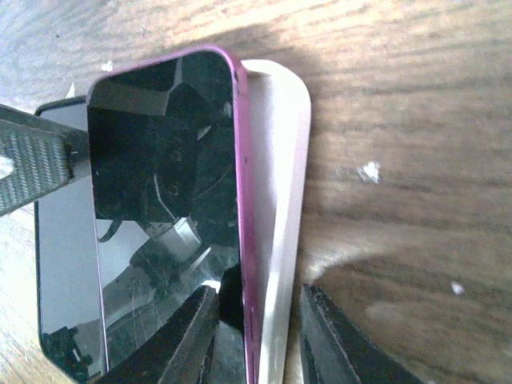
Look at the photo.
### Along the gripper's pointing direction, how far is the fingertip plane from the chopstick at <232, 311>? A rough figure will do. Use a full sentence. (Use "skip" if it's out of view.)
skip

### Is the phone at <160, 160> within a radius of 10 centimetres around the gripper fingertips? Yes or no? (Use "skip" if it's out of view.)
yes

